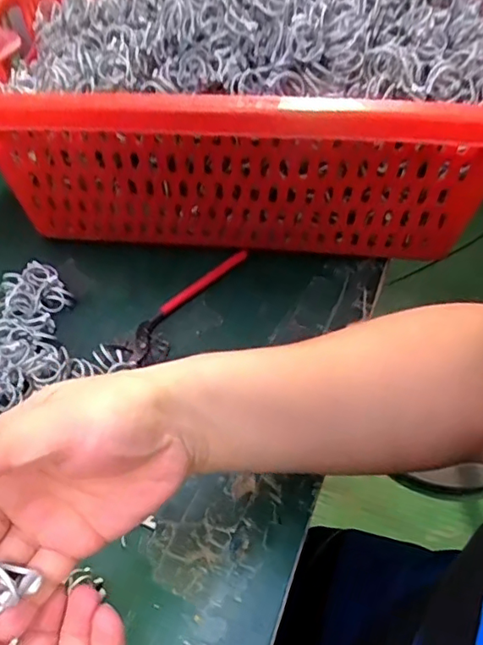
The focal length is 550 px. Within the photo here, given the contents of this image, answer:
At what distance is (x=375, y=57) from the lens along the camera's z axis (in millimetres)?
418

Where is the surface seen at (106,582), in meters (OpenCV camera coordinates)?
(-0.083, 0.160, 0.315)

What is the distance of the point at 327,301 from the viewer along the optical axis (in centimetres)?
47.4

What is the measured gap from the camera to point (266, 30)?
418mm

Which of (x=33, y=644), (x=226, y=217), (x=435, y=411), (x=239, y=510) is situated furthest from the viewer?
(x=226, y=217)

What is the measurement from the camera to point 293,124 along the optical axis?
38.2cm

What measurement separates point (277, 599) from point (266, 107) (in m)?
0.31

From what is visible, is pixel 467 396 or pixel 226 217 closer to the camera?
pixel 467 396

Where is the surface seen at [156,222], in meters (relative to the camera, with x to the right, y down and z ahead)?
(-0.074, -0.082, 0.492)

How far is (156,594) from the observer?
1.026 ft

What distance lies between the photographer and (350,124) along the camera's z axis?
379mm

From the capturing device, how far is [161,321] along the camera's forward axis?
1.503 feet

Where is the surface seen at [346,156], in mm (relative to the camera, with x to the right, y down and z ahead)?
(72, -112, 422)

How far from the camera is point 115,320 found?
1.528 feet

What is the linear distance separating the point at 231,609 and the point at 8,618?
0.456 ft

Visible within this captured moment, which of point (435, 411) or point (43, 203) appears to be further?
point (43, 203)

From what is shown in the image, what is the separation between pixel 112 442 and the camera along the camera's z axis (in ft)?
0.69

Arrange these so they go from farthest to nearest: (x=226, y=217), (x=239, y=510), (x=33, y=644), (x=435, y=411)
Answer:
(x=226, y=217), (x=239, y=510), (x=435, y=411), (x=33, y=644)

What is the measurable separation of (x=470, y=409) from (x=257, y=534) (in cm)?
14.7

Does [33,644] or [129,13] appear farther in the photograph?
[129,13]

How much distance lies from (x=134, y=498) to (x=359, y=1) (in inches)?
15.13

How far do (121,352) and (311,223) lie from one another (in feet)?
0.61

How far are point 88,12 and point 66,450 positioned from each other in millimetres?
402
